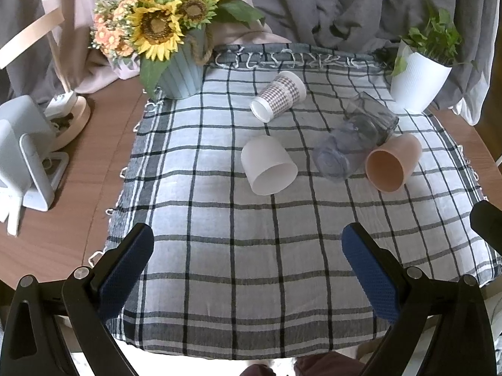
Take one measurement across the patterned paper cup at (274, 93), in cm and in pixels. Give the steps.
Physical size ≈ 6.1 cm
Opposite edges: (268, 83), (286, 110)
Size in the image = √((286 − 268)² + (110 − 83)²) = 32 px
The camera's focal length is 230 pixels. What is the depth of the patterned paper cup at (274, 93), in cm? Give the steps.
Distance from the camera = focal length × physical size / size in the image = 230 × 6.1 / 32 = 43.8 cm
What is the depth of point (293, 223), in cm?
30.9
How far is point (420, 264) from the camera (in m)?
0.248
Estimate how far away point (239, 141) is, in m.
0.403
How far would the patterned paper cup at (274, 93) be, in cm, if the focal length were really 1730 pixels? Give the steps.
Distance from the camera = focal length × physical size / size in the image = 1730 × 6.1 / 32 = 329.8 cm
